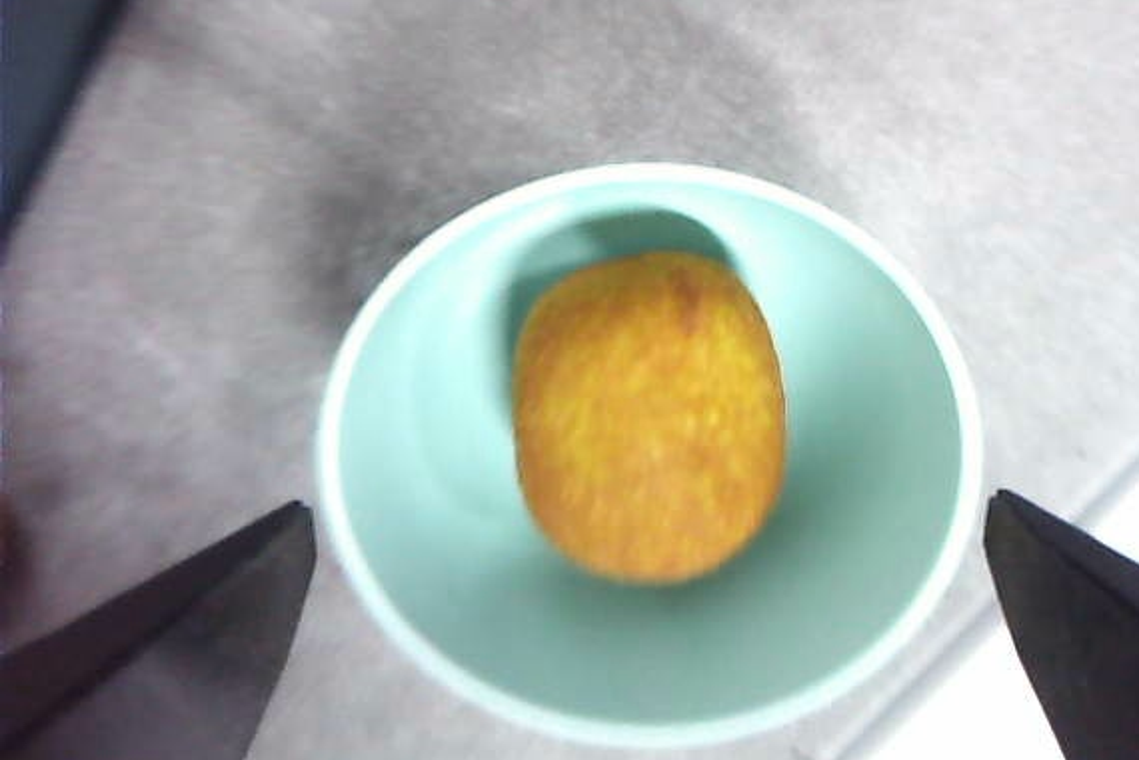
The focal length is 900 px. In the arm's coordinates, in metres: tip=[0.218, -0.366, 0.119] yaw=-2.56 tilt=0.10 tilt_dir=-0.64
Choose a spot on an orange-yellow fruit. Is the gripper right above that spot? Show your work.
Orange-yellow fruit: pixel (650, 415)
Where the gripper would land: (669, 382)
Gap right in the picture ≈ -0.004 m
Gap up in the picture ≈ -0.007 m
Picture right, in the arm's axes = (cos(yaw), sin(yaw)) = (cos(-2.56), sin(-2.56)) = (-0.836, -0.549)
Picture up, in the arm's axes = (-sin(yaw), cos(yaw)) = (0.549, -0.836)
Move = gap right · picture right + gap up · picture up = -0.004 · (-0.836, -0.549) + (-0.007) · (0.549, -0.836) = (0.000, 0.008) m
Goal = tip + move = (0.218, -0.366) + (0.000, 0.008) = (0.218, -0.358) m
Distance to move = √(0.000² + 0.008²) = 0.008 m
Lined up (within 0.02 m)? 0.008 < 0.02, so yes
